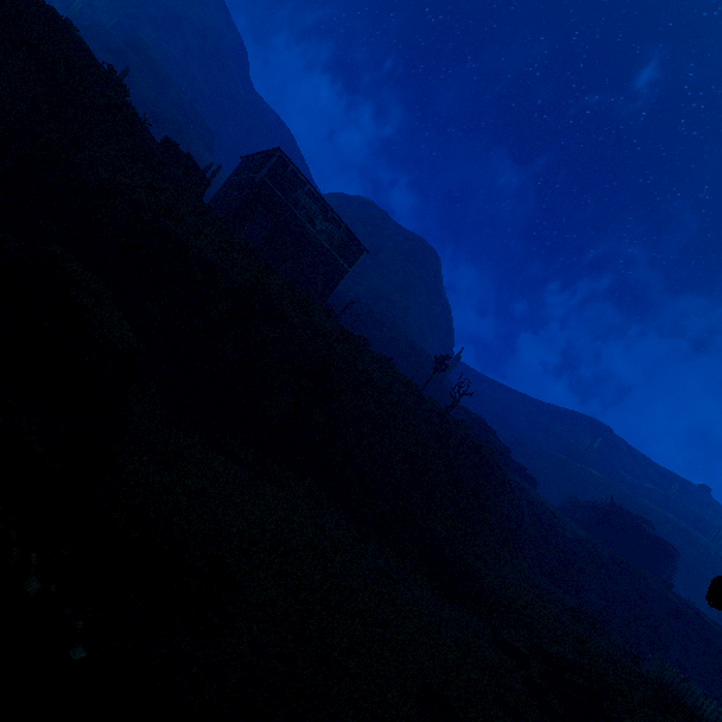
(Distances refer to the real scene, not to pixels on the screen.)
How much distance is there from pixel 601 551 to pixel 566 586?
6637mm

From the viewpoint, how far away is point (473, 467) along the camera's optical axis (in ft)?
80.9

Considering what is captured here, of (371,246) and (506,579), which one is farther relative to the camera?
(371,246)

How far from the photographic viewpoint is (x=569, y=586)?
3106 centimetres

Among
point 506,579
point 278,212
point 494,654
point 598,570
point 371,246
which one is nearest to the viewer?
point 494,654

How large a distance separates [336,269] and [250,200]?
335 inches

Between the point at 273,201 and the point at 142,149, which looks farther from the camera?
the point at 273,201

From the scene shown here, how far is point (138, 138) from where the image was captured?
2001 centimetres

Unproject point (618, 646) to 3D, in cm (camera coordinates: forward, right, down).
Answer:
(2056, 1155, 1288)

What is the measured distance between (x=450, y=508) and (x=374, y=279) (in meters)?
49.5

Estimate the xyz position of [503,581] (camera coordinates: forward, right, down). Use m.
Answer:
(16.21, 5.10, 7.96)

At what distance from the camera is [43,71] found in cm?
1432

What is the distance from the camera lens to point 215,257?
1605 centimetres

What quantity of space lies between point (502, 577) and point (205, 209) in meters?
20.3

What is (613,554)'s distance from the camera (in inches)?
1404

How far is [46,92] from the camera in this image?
1426 centimetres

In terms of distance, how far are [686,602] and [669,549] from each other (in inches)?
379

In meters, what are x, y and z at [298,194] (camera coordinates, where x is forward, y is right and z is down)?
(32.22, -4.57, -11.98)

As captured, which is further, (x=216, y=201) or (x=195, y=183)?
(x=216, y=201)

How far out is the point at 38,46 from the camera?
14450 millimetres

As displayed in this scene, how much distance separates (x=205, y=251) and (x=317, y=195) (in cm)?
1930

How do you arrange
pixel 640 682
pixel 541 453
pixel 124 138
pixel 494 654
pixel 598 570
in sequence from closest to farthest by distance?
1. pixel 494 654
2. pixel 640 682
3. pixel 124 138
4. pixel 598 570
5. pixel 541 453

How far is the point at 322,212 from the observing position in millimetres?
33581
